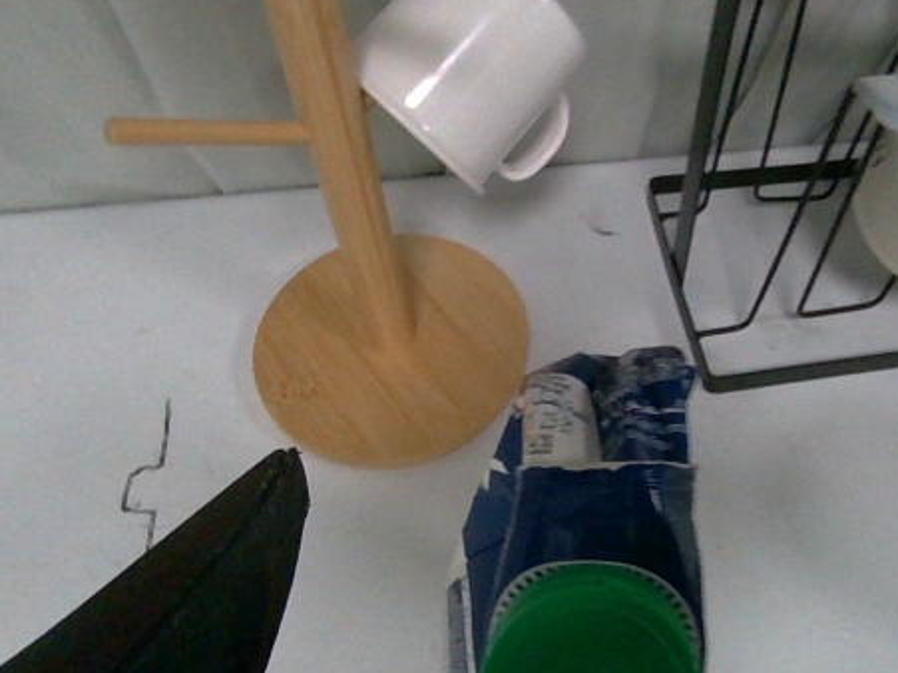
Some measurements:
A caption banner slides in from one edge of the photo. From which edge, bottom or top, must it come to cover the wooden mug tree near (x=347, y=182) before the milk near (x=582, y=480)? top
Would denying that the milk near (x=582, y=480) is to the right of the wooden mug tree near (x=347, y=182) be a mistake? yes
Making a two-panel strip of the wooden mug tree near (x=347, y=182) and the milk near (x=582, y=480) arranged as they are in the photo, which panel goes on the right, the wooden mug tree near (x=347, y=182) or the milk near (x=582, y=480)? the milk
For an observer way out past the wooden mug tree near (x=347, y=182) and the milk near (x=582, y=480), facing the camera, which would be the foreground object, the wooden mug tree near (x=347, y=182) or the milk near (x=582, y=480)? the wooden mug tree
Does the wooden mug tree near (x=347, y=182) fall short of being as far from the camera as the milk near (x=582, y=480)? no
